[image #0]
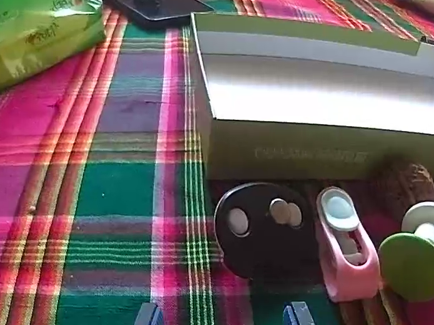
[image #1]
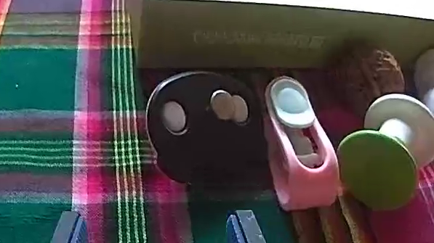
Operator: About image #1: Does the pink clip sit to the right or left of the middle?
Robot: right
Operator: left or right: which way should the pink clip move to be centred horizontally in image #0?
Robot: left
